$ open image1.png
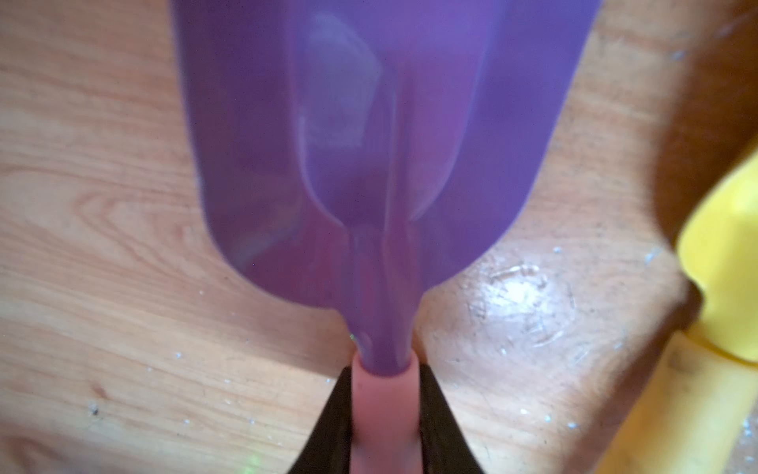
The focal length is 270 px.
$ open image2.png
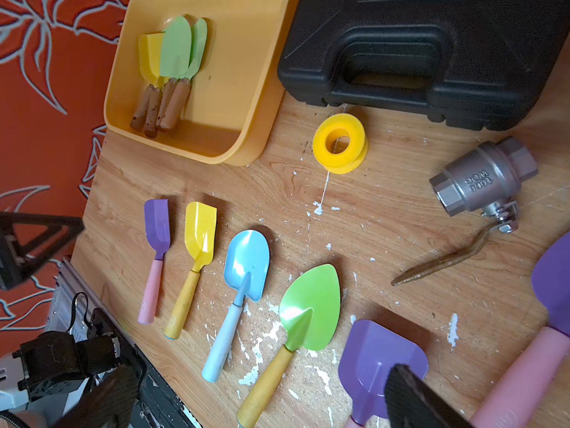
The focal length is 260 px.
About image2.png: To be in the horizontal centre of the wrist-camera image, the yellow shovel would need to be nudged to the right.
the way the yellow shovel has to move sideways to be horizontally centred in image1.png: left.
